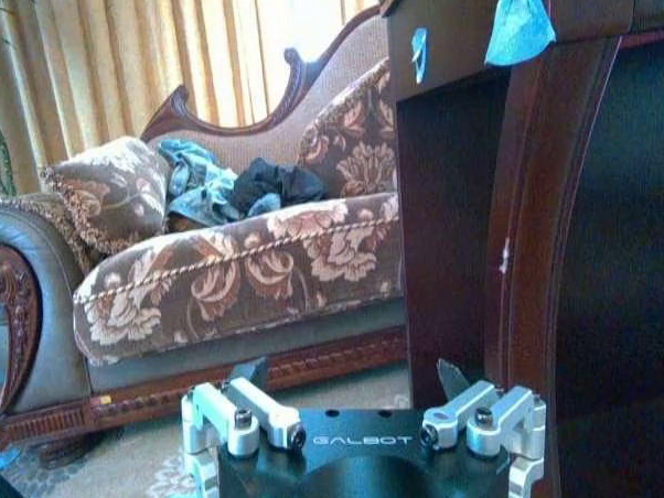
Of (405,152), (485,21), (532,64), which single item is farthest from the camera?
(405,152)

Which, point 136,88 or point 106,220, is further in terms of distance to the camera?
point 136,88

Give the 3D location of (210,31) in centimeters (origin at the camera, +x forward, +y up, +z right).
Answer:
(232.0, 105.9, -78.9)

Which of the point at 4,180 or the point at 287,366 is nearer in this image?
the point at 287,366

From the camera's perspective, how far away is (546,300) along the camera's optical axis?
345 millimetres

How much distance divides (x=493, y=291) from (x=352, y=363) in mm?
804

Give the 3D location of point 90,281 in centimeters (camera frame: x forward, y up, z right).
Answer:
(97.4, -6.7, -65.9)

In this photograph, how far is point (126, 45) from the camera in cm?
227.5

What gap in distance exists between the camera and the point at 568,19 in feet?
0.925

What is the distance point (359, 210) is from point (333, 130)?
2.136 feet

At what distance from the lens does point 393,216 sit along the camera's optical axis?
1.032 m

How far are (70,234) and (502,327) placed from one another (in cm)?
114.5

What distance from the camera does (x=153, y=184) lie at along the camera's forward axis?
133.1cm

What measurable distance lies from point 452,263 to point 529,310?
1.274ft

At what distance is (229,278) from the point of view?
0.983 metres

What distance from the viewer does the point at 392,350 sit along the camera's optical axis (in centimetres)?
114.1

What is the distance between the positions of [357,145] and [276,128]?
1.654ft

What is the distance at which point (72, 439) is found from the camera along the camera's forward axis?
108.7 centimetres

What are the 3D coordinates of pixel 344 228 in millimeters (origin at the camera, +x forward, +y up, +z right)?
(1015, 44, 36)

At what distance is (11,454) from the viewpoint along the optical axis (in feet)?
3.846

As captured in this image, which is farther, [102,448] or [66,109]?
[66,109]

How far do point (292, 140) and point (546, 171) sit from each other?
5.352 ft

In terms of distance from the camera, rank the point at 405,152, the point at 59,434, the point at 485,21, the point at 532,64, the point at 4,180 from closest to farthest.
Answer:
the point at 532,64 → the point at 485,21 → the point at 405,152 → the point at 59,434 → the point at 4,180
